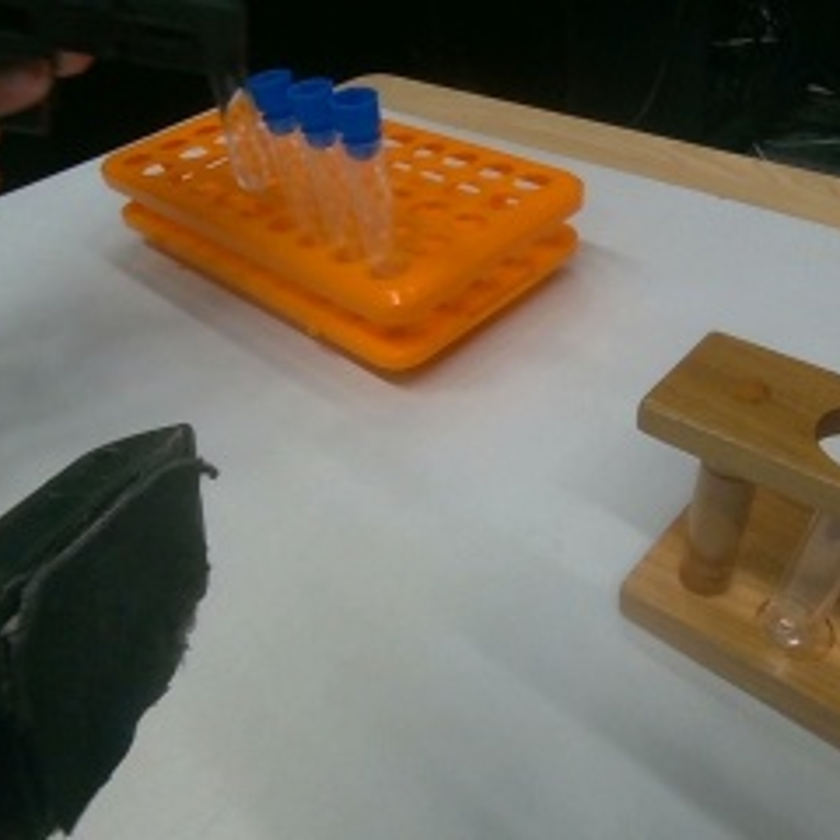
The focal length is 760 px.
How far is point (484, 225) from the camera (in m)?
0.32
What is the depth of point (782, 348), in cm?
31.4
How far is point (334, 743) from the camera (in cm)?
20.7
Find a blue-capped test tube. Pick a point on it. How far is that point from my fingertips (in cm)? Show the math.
Where the fingertips would meet: at (527, 463), depth ≈ 11.2 cm
Blue-capped test tube: at (358, 103), depth ≈ 24.6 cm
Forward = object depth − fingertip depth = 24.6 − 11.2 = 13.4 cm
Right of the fingertips ≈ -4.4 cm
Down from the fingertips ≈ -10.9 cm
Straight-line distance = √(forward² + right² + down²) = √(13.4² + (-4.4)² + (-10.9)²) = 17.8 cm
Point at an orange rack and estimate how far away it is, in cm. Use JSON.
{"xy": [488, 201], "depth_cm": 33.6}
